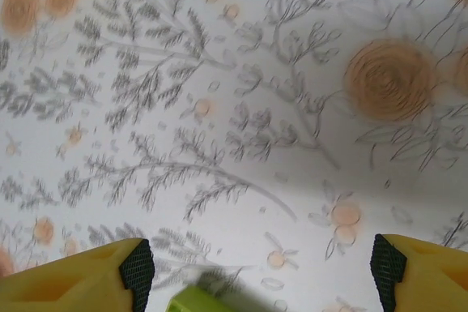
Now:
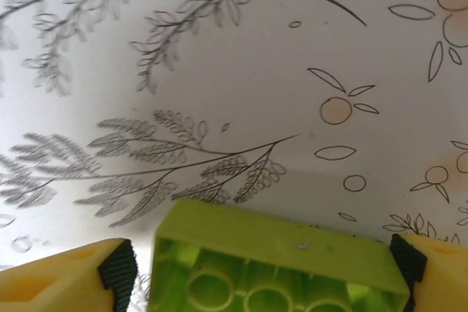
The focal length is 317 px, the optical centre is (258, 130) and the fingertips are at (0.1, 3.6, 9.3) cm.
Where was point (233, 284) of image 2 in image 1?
out of view
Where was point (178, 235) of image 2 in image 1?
[181, 304]
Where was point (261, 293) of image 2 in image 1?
out of view
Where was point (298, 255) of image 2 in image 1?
out of view
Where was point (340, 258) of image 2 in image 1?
out of view
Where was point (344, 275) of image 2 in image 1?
out of view
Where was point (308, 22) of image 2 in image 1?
[268, 210]
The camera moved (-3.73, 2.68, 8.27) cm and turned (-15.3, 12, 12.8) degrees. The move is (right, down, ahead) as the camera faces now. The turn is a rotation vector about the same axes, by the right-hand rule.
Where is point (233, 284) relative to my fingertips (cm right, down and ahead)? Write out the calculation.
Match in image 1: out of view, so can't triangulate
Depth ≈ 8.2 cm
Right of the camera = (x − centre x) × depth / focal length = (233 − 258) × 8.2 / 317 = -0.6 cm
Down from the camera = (y − centre y) × depth / focal length = (284 − 130) × 8.2 / 317 = 4.0 cm
From the fingertips = (right, down, depth) − fingertips = (-0.6, 4.0, 8.2) − (0.1, 3.6, 9.3) = (-0.7, 0.4, -1.1) cm
Between the fingers? yes
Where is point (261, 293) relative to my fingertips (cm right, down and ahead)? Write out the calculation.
Match in image 1: out of view, so can't triangulate
Depth ≈ 8.6 cm
Right of the camera = (x − centre x) × depth / focal length = (261 − 258) × 8.6 / 317 = 0.1 cm
Down from the camera = (y − centre y) × depth / focal length = (293 − 130) × 8.6 / 317 = 4.4 cm
From the fingertips = (right, down, depth) − fingertips = (0.1, 4.4, 8.6) − (0.1, 3.6, 9.3) = (0.0, 0.8, -0.7) cm
Between the fingers? yes
